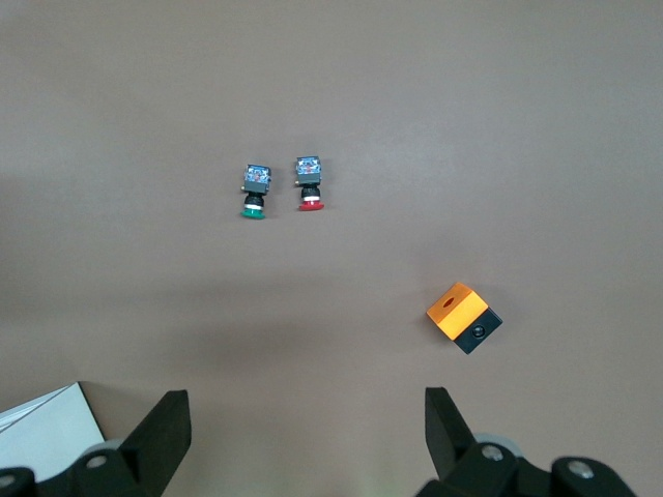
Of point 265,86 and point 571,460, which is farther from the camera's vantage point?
point 265,86

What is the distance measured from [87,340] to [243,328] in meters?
0.26

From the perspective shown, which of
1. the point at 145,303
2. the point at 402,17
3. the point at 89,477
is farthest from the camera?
the point at 145,303

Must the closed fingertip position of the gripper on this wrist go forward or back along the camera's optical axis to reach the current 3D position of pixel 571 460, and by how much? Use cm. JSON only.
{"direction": "back", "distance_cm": 6.4}

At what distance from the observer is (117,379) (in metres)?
0.66

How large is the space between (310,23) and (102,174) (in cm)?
40.0

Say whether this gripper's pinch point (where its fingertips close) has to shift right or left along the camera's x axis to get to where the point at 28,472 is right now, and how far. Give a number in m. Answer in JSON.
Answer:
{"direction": "left", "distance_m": 0.064}

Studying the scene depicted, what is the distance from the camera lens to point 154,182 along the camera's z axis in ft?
2.06

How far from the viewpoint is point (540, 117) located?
0.61 metres

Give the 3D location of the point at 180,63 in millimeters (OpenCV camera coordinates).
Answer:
(-234, -285, 609)

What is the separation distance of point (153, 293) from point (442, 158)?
20.00 inches

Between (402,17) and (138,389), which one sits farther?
(138,389)

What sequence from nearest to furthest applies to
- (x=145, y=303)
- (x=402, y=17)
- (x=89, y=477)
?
1. (x=89, y=477)
2. (x=402, y=17)
3. (x=145, y=303)

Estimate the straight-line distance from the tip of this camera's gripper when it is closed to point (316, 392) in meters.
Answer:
0.53

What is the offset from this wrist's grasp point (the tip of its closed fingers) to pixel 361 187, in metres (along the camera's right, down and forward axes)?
(0.053, -0.157, 0.463)

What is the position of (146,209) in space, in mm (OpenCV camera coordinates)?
(-298, -64, 634)

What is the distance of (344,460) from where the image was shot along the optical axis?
2.227 feet

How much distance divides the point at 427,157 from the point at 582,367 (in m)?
0.43

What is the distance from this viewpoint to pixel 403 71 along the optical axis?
0.61 meters

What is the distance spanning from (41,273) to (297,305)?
0.42 m

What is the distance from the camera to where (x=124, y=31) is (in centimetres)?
60.4

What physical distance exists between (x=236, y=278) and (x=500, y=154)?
18.02 inches

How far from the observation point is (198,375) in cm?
66.3

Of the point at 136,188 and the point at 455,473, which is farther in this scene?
the point at 136,188

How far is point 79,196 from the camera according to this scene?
0.63 metres

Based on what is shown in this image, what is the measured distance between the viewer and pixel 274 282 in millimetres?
644

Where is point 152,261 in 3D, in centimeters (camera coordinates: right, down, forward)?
(-29.1, 1.8, 64.3)
